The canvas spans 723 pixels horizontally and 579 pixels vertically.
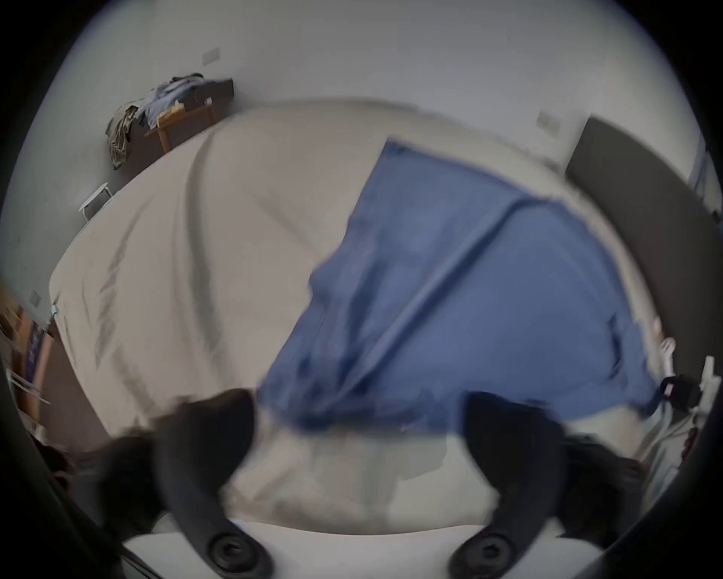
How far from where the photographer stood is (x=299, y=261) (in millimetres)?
206

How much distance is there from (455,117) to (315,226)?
1248mm

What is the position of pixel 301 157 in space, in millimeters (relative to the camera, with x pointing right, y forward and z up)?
(-116, 350, 255)

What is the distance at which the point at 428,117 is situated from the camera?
0.800 meters

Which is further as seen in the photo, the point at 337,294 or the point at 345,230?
the point at 345,230

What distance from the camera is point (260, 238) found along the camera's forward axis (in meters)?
0.219

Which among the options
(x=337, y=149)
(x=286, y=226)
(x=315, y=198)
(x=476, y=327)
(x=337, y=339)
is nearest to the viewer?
(x=337, y=339)

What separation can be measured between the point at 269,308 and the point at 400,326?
4.45 inches

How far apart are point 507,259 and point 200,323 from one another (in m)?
0.351

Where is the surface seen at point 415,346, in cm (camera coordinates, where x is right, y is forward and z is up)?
(4.5, 17.0, -4.6)

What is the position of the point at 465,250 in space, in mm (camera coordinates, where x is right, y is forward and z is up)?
(121, 229, 46)

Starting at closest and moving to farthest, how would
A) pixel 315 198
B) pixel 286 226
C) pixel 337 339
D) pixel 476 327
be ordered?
pixel 337 339 → pixel 476 327 → pixel 286 226 → pixel 315 198

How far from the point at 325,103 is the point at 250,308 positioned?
1.203m

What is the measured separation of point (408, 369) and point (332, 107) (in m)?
1.091

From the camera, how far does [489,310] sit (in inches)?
7.64

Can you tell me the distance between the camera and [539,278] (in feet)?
0.732

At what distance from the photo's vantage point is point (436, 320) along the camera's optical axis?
18.6cm

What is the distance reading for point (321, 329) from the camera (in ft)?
0.548

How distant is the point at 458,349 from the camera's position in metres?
0.171

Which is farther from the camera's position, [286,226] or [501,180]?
[501,180]

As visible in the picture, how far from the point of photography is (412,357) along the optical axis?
0.165 m

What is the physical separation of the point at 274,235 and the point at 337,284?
10.0 centimetres
